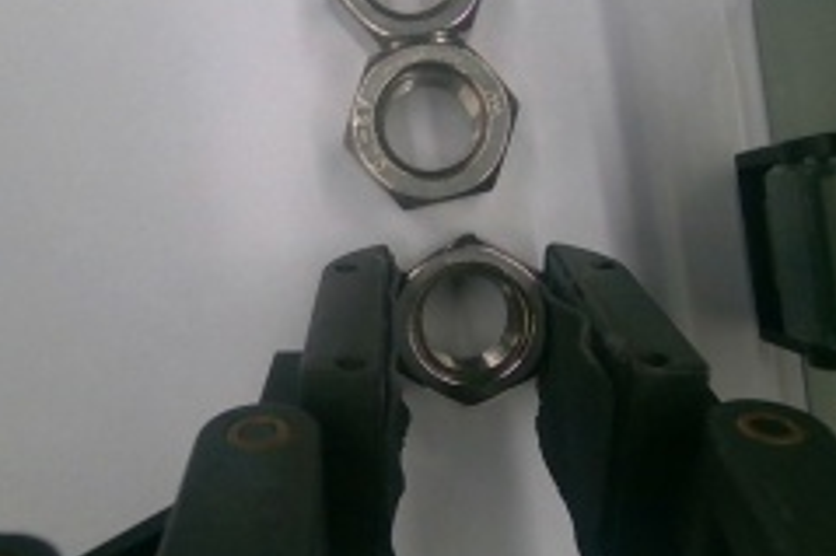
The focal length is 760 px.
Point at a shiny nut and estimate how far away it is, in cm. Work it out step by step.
Location: (445, 68)
Opposite edges: (347, 141), (514, 103)
Size in the image = √((514 - 347)² + (141 - 103)²) = 171 px
Real size ≈ 2.2 cm
Distance from the camera = focal length · real size / size in the image = 760 · 2.2 / 171 = 9.8 cm
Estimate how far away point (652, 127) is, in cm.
10.9
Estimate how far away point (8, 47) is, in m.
0.11
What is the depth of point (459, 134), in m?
0.11
